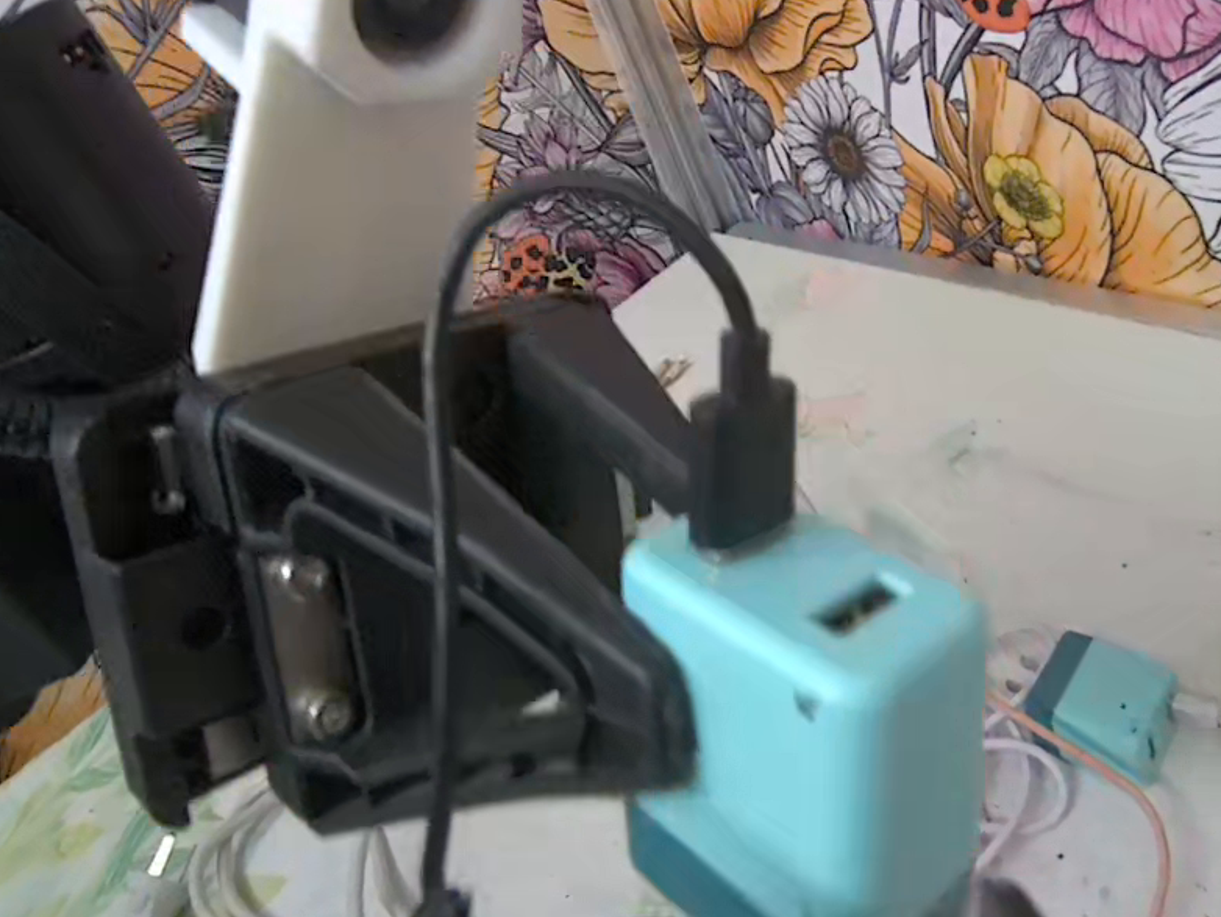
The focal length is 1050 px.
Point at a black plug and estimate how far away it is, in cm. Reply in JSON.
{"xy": [753, 410], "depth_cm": 11.9}
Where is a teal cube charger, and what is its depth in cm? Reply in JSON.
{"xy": [815, 845], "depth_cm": 10.8}
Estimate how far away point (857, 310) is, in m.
0.73
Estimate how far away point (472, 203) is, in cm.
19.0
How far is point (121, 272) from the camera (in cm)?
20.8
